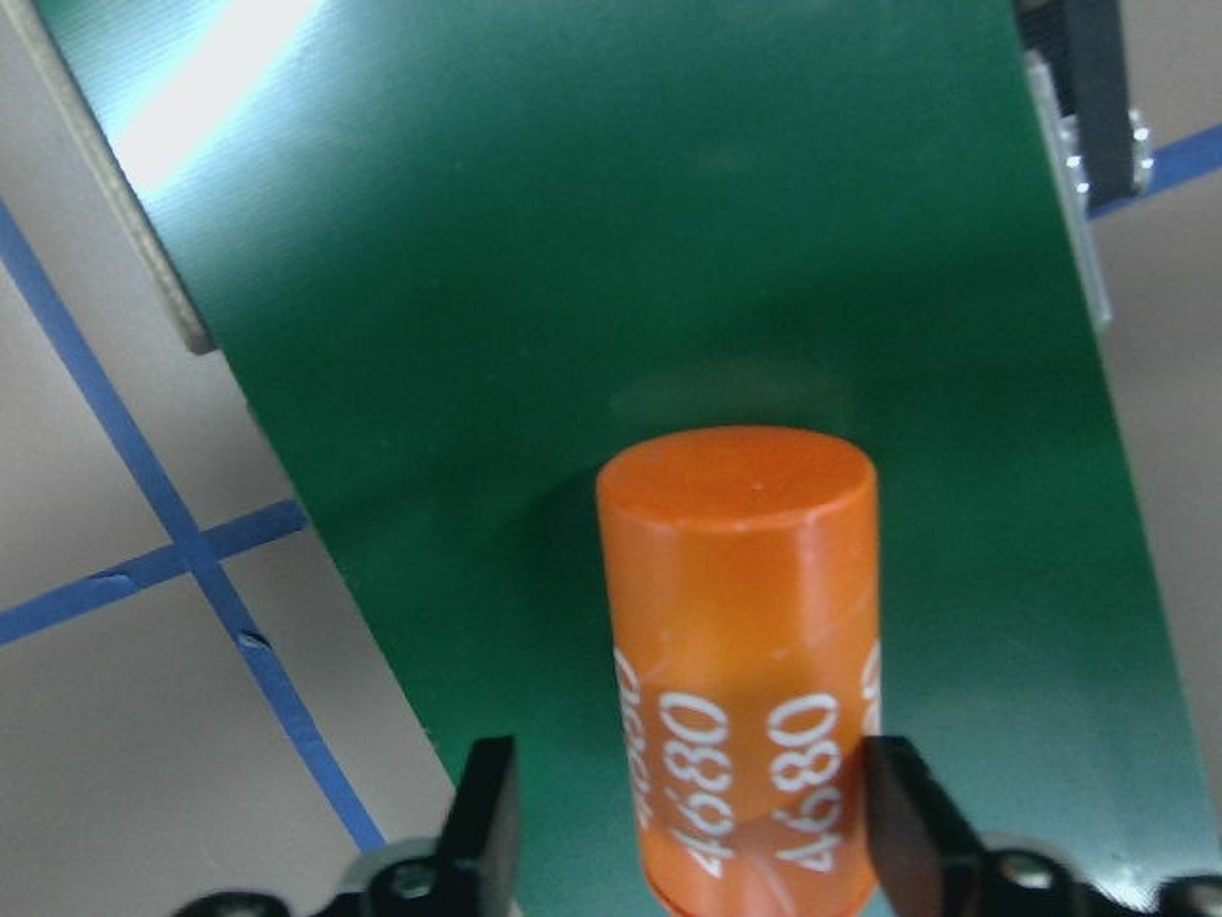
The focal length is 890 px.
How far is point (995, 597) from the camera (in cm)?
17.1
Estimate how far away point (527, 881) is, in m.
0.202
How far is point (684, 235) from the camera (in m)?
0.155
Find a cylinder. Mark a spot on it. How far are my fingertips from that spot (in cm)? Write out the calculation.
Where the fingertips would meet: at (684, 779), depth ≈ 16.0 cm
Cylinder: at (745, 631), depth ≈ 13.2 cm
Forward = object depth - fingertip depth = 13.2 - 16.0 = -2.8 cm
Right of the fingertips ≈ 0.7 cm
Down from the fingertips ≈ -3.2 cm
Total distance = √(forward² + right² + down²) = √((-2.8)² + 0.7² + (-3.2)²) = 4.3 cm
